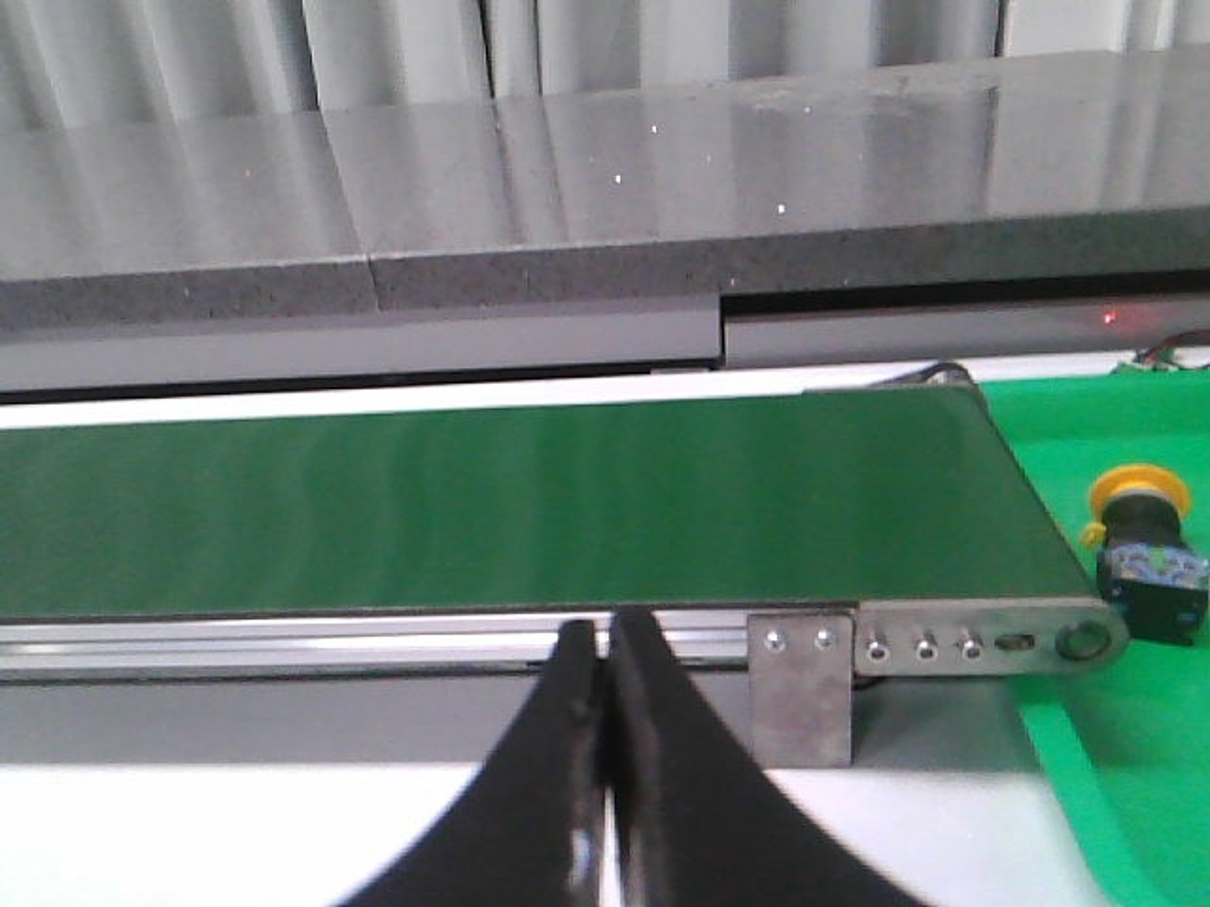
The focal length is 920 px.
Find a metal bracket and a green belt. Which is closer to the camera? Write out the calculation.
Metal bracket: pixel (800, 683), depth ≈ 29.4 cm
Green belt: pixel (492, 501), depth ≈ 35.8 cm
Depths: 29.4 < 35.8
Closer to the camera: metal bracket
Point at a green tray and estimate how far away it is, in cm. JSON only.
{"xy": [1114, 737], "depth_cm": 30.3}
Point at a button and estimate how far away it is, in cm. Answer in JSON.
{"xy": [1146, 541], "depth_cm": 34.7}
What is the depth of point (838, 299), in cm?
55.3
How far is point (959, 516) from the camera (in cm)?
31.9
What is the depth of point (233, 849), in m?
0.305
